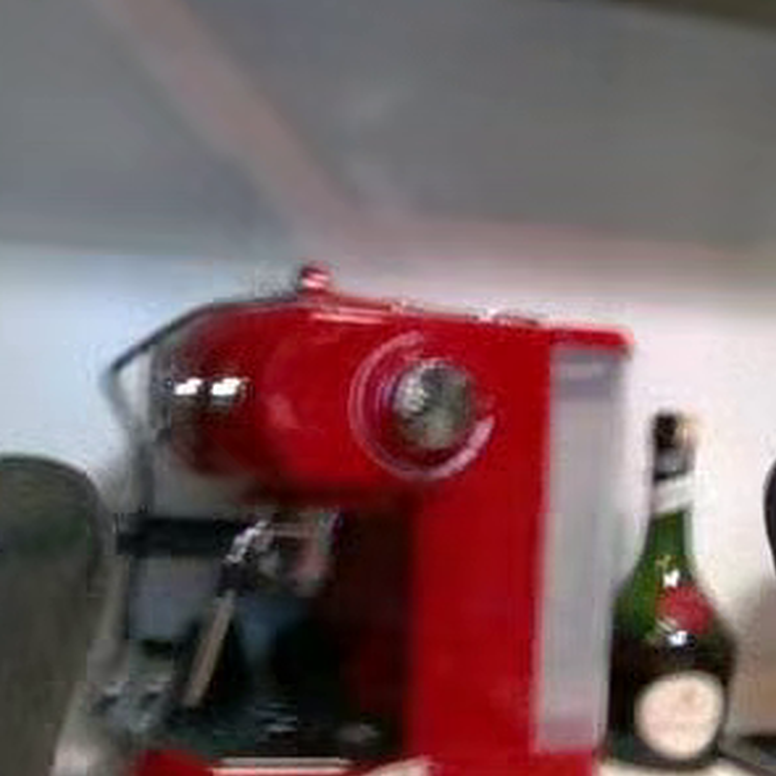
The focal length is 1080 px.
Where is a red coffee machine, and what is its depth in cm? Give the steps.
Pixel: (419, 453)
Opposite edges: (373, 761), (385, 303)
Apparent size = sqrt((385 - 373)**2 + (761 - 303)**2) = 458 px
Physical size ~ 23.2 cm
Distance from the camera = focal length * physical size / apparent size = 1080 * 23.2 / 458 = 54.7 cm
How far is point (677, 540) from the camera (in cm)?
73.7
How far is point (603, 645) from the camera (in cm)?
57.5
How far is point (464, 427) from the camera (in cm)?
53.8
